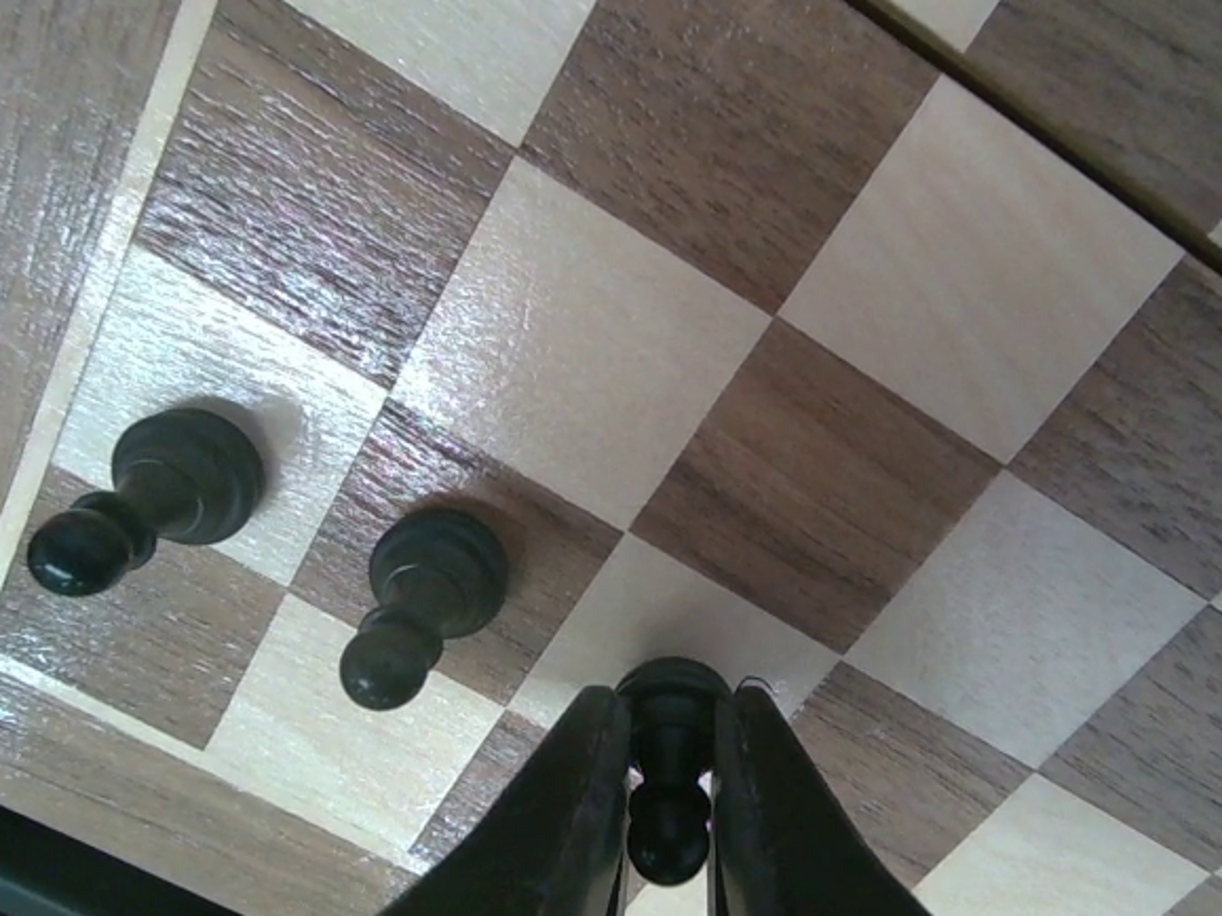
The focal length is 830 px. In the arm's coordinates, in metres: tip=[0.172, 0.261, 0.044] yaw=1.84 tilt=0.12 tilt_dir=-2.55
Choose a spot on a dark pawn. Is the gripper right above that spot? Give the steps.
Dark pawn: pixel (672, 695)
Spot straight below the gripper: (679, 734)
Error right in the picture ≈ -0.002 m
Error up in the picture ≈ 0.006 m
Picture right, in the arm's axes = (cos(yaw), sin(yaw)) = (cos(1.84), sin(1.84)) = (-0.266, 0.964)
Picture up, in the arm's axes = (-sin(yaw), cos(yaw)) = (-0.964, -0.266)
Move = error right * picture right + error up * picture up = -0.002 * (-0.266, 0.964) + 0.006 * (-0.964, -0.266) = (-0.005, -0.004) m
New position = tip + move = (0.172, 0.261) + (-0.005, -0.004) = (0.167, 0.257) m
Distance to move = sqrt((-0.005)^2 + (-0.004)^2) = 0.006 m
Lined up (within 0.02 m)? 0.006 < 0.02, so yes
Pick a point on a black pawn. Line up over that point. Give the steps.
Black pawn: pixel (188, 475)
Spot straight below the gripper: (679, 734)
Error right in the picture ≈ -0.053 m
Error up in the picture ≈ 0.031 m
Picture right, in the arm's axes = (cos(yaw), sin(yaw)) = (cos(1.84), sin(1.84)) = (-0.266, 0.964)
Picture up, in the arm's axes = (-sin(yaw), cos(yaw)) = (-0.964, -0.266)
Move = error right * picture right + error up * picture up = -0.053 * (-0.266, 0.964) + 0.031 * (-0.964, -0.266) = (-0.016, -0.059) m
New position = tip + move = (0.172, 0.261) + (-0.016, -0.059) = (0.156, 0.202) m
Distance to move = sqrt((-0.016)^2 + (-0.059)^2) = 0.061 m
Lined up to begin with (within 0.02 m)? 0.061 >= 0.02, so no
